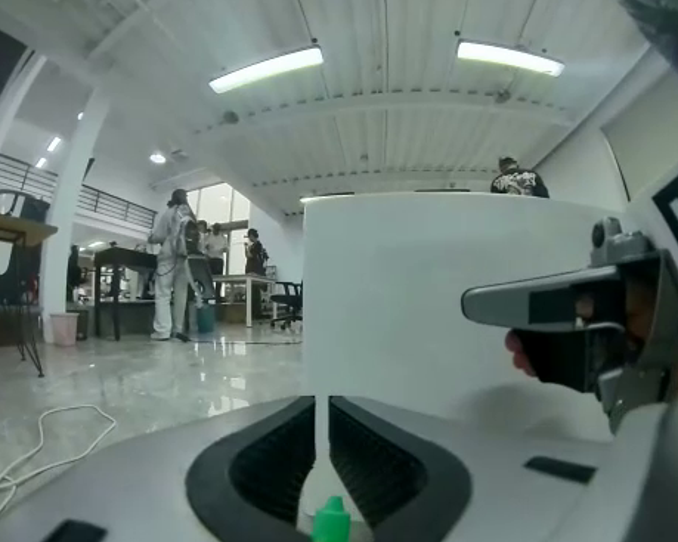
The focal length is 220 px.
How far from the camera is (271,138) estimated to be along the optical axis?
126.00 inches

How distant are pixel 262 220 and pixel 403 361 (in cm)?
649.5

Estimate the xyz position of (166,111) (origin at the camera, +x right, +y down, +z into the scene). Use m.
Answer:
(-2.311, -2.253, 2.206)

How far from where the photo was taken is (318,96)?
247.4 cm

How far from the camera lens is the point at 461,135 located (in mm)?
3095

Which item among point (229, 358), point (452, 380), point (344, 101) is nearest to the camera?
point (452, 380)

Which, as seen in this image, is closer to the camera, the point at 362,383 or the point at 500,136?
the point at 362,383

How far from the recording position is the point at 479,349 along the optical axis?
11.10 inches

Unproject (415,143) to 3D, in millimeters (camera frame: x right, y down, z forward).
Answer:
(1309, -2148, 3446)

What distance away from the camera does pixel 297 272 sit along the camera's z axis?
582.8 centimetres

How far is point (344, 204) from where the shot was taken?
337 mm

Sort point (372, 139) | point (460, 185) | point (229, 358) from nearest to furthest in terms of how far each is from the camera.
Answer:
point (229, 358)
point (372, 139)
point (460, 185)

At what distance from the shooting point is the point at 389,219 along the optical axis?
1.065 feet

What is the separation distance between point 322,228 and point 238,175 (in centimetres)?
470.2

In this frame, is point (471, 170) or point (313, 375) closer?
point (313, 375)

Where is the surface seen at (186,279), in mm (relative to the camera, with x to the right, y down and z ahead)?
(-1543, 75, 1977)

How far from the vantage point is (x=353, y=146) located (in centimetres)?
357.2

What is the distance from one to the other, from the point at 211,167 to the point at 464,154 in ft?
14.762

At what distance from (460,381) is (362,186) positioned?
15.673ft

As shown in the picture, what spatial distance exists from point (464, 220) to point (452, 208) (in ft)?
0.081

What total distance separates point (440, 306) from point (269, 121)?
331.4 cm

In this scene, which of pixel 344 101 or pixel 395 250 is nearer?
pixel 395 250

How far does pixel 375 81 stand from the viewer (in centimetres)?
224.9
